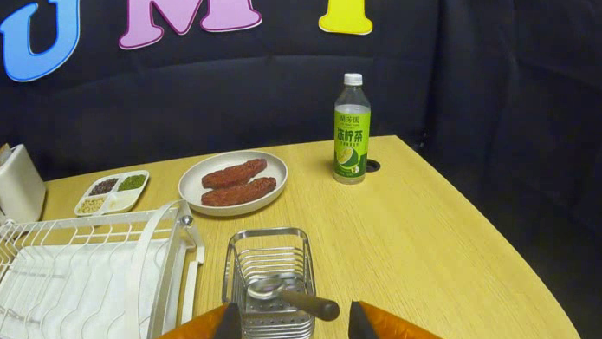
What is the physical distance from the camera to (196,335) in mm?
97

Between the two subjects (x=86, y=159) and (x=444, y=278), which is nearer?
(x=444, y=278)

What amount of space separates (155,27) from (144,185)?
16.64 inches

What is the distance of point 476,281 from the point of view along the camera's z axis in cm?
25.8

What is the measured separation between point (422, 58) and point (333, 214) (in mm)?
645

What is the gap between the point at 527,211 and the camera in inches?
23.11

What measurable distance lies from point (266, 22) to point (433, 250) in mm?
634

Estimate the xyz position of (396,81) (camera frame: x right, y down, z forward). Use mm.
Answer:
(271, -293, 752)

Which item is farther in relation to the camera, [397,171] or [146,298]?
[397,171]

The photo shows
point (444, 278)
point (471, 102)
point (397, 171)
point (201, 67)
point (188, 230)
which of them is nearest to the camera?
point (444, 278)

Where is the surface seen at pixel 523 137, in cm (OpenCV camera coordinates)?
(57.9, -11.4, 57.0)

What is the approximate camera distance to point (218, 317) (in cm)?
11.6

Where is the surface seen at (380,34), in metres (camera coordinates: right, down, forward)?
(0.213, -0.424, 0.668)

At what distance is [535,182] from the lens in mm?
556

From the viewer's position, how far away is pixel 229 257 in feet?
0.71

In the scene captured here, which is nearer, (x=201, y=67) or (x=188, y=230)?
(x=188, y=230)

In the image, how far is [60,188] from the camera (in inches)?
20.56

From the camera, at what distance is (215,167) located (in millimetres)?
540

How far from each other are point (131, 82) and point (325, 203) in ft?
1.83

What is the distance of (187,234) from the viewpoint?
328 millimetres

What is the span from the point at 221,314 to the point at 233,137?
63.0cm

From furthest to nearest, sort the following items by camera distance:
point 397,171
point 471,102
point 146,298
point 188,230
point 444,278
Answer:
point 471,102, point 397,171, point 188,230, point 444,278, point 146,298

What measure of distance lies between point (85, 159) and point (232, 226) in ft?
1.84
